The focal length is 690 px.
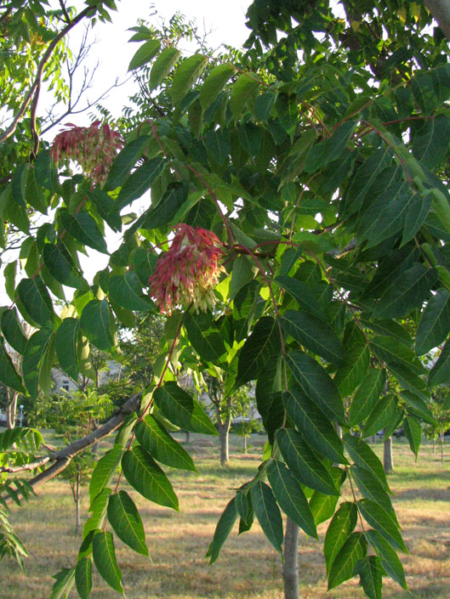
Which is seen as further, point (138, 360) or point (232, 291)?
point (138, 360)

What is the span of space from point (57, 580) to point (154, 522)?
39.3 feet

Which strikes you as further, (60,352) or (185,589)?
(185,589)

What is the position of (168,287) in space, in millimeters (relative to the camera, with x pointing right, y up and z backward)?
(-86, 18, -1048)

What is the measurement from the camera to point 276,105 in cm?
142

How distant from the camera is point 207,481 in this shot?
58.6 feet

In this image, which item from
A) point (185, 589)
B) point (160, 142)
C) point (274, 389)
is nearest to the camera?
point (274, 389)

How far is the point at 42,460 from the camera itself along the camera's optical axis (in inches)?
76.6

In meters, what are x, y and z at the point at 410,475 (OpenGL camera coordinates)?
(5.19, -4.93, -19.87)

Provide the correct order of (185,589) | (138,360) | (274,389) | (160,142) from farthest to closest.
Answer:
(138,360)
(185,589)
(160,142)
(274,389)

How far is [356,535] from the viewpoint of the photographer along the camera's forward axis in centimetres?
115

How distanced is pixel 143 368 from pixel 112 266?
24.1 ft

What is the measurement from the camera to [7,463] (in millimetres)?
3055

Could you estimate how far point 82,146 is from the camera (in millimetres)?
1300

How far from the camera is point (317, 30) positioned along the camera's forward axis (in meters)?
2.89

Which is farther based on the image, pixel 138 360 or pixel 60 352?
pixel 138 360

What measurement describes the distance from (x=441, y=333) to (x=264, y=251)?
37 cm

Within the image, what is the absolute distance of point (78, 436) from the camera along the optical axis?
12621 mm

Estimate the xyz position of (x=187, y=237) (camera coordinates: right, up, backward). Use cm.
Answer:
(-6, 9, -103)

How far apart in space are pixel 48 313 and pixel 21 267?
264mm

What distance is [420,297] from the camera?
1.03m

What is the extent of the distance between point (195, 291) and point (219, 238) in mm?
228

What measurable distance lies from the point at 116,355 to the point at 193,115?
527 millimetres
